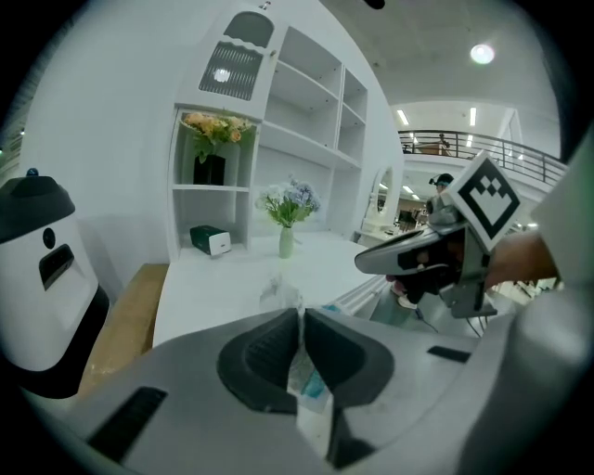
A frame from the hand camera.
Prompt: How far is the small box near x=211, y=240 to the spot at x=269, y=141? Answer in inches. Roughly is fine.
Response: 21 in.

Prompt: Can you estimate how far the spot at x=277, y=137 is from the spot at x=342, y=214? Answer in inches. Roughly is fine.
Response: 26 in.

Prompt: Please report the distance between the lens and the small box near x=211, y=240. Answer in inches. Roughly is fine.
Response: 17 in.

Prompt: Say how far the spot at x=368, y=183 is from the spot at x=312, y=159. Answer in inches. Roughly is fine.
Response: 32 in.

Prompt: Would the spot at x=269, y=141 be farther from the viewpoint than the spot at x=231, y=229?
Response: Nope.

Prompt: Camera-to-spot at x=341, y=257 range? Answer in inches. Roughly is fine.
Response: 25 in.

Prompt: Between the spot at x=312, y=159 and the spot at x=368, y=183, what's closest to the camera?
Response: The spot at x=312, y=159.

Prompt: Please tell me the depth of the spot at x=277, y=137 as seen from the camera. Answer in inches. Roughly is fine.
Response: 21 in.

